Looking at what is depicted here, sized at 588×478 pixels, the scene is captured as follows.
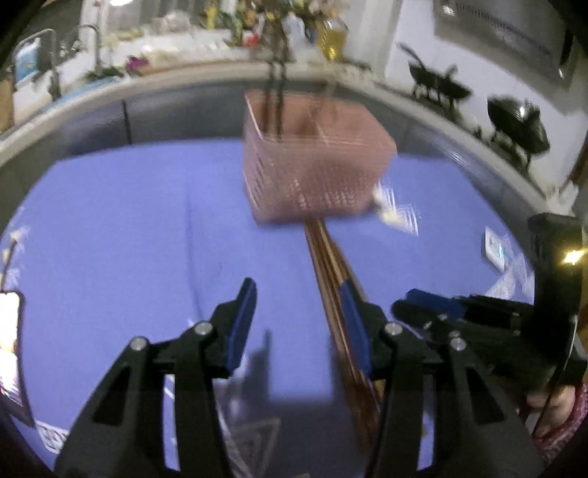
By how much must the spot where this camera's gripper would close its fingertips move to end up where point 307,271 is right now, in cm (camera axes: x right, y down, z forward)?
(1.0, 0.4, 9.6)

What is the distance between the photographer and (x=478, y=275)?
27.8 cm

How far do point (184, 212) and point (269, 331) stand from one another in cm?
16.7

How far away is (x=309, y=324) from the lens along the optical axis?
189mm

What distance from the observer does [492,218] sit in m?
0.421

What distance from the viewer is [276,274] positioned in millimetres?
217

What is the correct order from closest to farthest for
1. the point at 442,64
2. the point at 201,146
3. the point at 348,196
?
1. the point at 348,196
2. the point at 201,146
3. the point at 442,64

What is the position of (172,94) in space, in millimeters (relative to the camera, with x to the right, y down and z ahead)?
(-331, -366, 451)

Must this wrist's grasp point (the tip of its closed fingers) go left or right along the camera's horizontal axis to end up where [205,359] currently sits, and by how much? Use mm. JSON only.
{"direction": "left", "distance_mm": 31}

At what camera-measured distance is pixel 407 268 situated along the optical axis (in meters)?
0.256

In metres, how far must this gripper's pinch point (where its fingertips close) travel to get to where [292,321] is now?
0.072

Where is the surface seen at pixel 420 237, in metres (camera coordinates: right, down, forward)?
(0.183, 0.007, 0.302)

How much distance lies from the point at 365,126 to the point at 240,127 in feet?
1.722

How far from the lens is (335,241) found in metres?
0.261

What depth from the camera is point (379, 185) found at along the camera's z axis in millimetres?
374

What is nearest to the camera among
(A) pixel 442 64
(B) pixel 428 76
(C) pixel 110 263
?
(C) pixel 110 263

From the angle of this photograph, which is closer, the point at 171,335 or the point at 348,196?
the point at 171,335

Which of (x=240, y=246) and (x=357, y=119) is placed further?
(x=357, y=119)

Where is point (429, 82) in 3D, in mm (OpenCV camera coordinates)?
(504, -574, 618)

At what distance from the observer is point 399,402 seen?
4.4 cm

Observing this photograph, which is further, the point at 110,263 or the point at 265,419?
the point at 110,263

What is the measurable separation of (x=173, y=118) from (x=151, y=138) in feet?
0.270

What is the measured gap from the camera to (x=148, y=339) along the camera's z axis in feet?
0.474

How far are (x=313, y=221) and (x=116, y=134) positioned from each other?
1.853ft

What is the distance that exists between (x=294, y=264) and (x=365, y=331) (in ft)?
0.502

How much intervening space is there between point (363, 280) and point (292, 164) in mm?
140

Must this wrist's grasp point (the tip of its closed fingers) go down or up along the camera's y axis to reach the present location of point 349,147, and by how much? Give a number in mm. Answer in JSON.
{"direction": "up", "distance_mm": 118}
